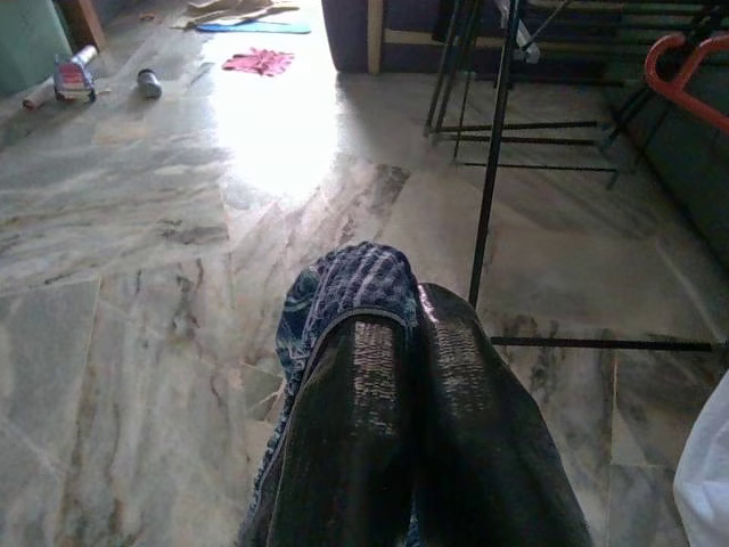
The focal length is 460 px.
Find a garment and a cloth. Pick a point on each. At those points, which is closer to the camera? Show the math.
Garment: at (360, 353), depth ≈ 6.3 cm
Cloth: at (262, 62), depth ≈ 163.6 cm
Comparison: 6.3 < 163.6
Closer to the camera: garment
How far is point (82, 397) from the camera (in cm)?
79.0
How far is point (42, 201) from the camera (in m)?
1.125
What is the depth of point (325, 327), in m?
0.074
